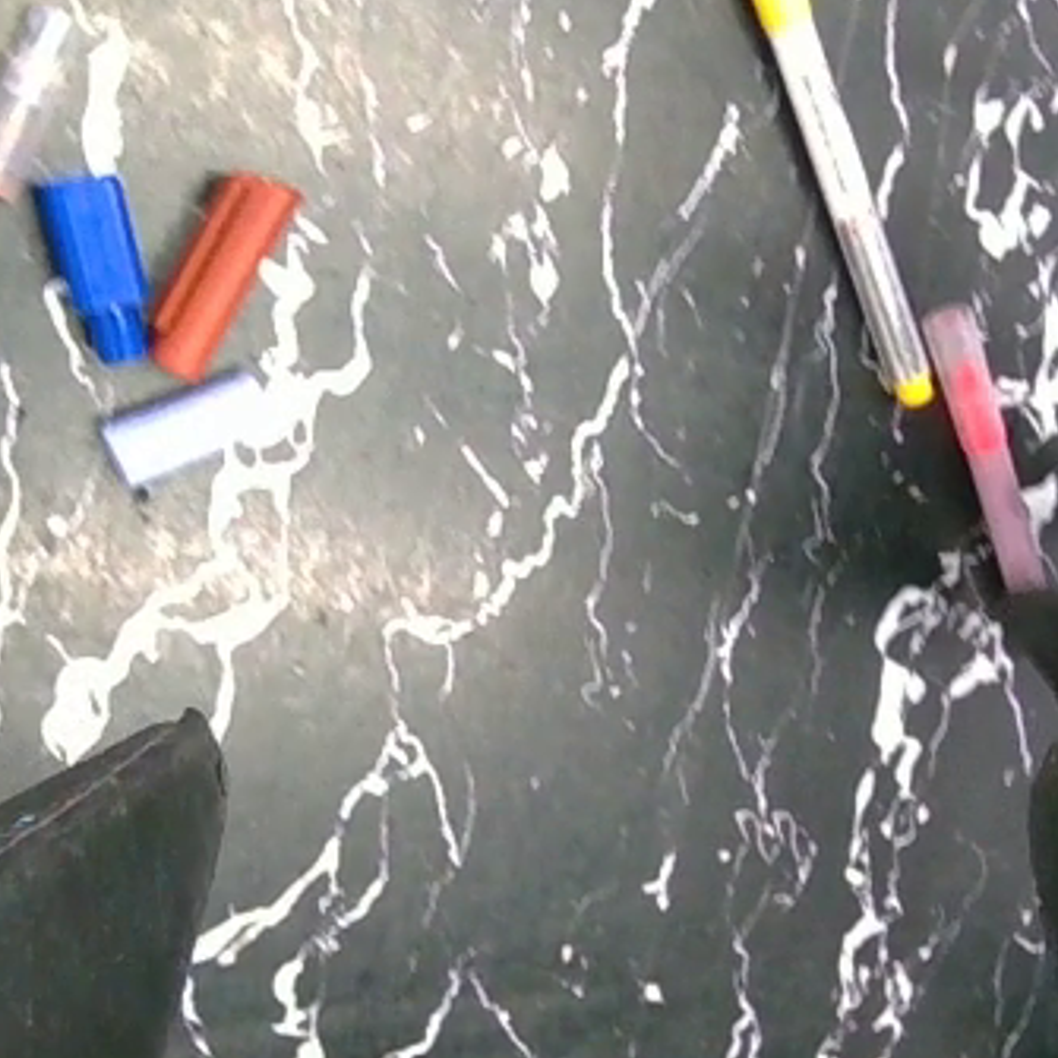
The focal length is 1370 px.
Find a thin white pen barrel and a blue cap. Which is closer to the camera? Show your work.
Thin white pen barrel: pixel (794, 48), depth ≈ 30.0 cm
Blue cap: pixel (77, 200), depth ≈ 23.4 cm
Comparison: 23.4 < 30.0
Answer: blue cap
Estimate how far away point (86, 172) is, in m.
0.244
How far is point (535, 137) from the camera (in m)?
0.286
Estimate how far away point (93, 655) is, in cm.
27.0
